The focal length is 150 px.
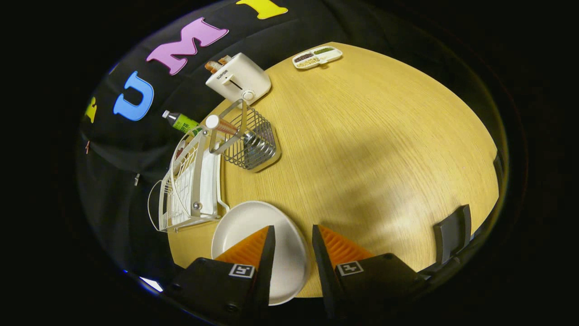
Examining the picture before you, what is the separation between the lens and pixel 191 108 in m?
0.57

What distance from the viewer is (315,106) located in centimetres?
24.2

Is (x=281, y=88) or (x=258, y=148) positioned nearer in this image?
(x=258, y=148)

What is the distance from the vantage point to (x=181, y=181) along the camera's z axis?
434 mm

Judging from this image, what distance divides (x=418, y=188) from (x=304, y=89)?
0.30 m

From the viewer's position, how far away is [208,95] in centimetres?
55.6

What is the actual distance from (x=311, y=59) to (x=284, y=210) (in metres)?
0.43

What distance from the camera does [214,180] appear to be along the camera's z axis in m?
0.28

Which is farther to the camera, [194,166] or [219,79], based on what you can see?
[219,79]

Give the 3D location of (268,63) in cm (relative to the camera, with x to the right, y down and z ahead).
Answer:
(-11.7, -56.0, 51.1)

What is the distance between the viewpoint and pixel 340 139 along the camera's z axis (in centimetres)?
19.1

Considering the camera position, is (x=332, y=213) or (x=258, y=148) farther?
(x=258, y=148)

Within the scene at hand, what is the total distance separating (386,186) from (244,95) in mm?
370

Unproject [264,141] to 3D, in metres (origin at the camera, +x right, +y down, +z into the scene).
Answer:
(-0.039, -0.044, 0.198)

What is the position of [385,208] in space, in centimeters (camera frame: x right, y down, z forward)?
(9.8, 4.8, 13.0)

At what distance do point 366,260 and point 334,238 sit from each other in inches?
1.80

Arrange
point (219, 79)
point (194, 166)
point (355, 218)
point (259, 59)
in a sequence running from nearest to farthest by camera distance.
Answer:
point (355, 218)
point (194, 166)
point (219, 79)
point (259, 59)

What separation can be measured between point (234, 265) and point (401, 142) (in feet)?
0.69

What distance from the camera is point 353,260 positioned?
7.3 centimetres

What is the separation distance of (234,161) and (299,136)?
11.0cm

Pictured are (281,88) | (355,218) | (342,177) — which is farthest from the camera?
(281,88)

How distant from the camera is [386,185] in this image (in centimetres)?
13.8

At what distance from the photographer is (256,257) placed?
0.08 meters
